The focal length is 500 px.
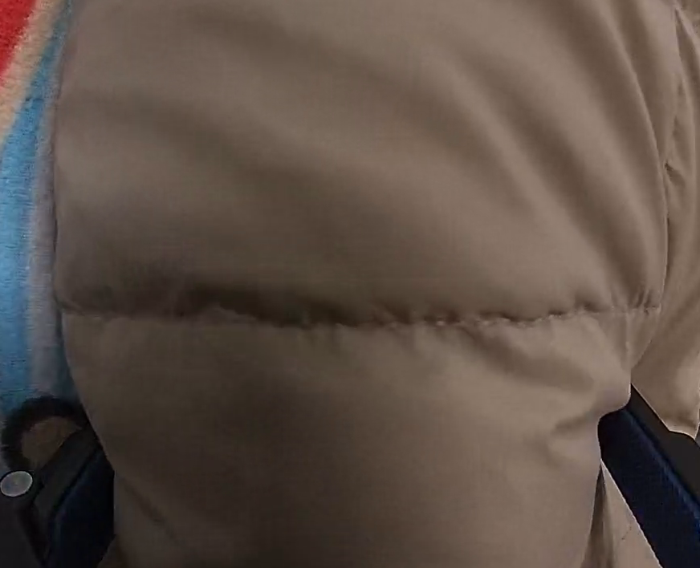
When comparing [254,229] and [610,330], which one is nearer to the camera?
[254,229]

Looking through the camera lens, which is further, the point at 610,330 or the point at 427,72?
the point at 610,330

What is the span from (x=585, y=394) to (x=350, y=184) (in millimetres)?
57

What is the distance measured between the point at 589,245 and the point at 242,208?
0.057 metres

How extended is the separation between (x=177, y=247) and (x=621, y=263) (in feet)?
0.247

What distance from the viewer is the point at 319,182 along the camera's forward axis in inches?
2.38

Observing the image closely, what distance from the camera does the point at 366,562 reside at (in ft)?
0.221

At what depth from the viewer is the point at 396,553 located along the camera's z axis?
67 mm

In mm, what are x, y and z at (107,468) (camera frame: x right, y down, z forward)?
(-46, 36, 82)

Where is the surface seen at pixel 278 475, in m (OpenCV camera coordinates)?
(-0.010, 0.027, 0.067)

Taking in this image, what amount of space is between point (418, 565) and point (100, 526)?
0.192 ft

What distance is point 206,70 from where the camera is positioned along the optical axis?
0.060 metres

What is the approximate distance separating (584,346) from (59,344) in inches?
4.08

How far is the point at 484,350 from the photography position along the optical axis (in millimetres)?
69

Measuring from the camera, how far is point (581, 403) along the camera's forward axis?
3.15 inches

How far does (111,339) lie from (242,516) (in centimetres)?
3.4

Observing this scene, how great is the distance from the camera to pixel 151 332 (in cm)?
6.8

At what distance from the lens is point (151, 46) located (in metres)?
0.063

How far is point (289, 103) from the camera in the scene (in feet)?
0.197

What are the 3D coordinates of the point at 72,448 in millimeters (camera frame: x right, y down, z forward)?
(-53, 32, 81)
